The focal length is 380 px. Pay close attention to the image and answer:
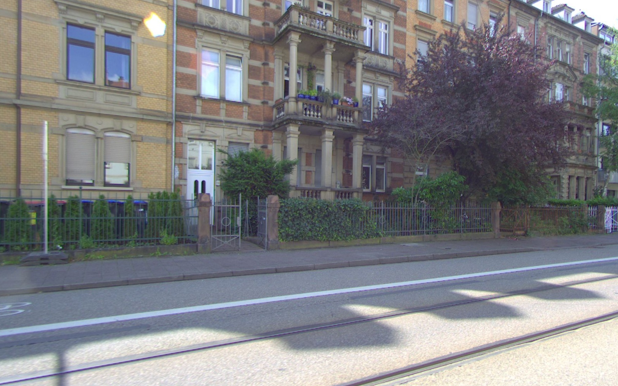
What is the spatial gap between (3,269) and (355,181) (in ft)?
43.0

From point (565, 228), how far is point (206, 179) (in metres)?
18.2

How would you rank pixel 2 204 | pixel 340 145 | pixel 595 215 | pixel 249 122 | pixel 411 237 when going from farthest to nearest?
pixel 595 215 > pixel 340 145 > pixel 249 122 > pixel 411 237 > pixel 2 204

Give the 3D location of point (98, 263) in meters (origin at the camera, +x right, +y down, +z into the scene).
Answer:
(-4.54, 1.47, 8.28)

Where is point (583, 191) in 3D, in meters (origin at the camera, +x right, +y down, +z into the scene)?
(21.39, -0.13, 28.42)

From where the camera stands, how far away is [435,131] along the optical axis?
13.6 m

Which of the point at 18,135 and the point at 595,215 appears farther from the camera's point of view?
the point at 595,215

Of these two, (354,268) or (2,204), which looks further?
(2,204)

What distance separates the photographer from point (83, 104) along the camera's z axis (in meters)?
14.1

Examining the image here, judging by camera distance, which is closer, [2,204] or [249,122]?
[2,204]

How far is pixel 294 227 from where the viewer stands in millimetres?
11492

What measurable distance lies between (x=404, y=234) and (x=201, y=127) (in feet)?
31.0

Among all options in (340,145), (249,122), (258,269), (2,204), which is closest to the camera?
(258,269)

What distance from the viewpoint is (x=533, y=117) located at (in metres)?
13.2

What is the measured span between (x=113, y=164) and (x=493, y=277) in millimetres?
18151

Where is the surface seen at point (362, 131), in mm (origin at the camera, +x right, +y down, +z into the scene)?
(2515, -2794, 17653)

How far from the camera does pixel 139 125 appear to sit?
15034mm

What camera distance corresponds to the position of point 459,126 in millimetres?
13636

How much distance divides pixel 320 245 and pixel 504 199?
15.1m

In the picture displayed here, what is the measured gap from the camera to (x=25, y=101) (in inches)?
521

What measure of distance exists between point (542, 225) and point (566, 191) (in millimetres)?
11777

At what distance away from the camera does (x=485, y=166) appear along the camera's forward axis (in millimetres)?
14562

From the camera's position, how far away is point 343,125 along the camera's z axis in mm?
17057
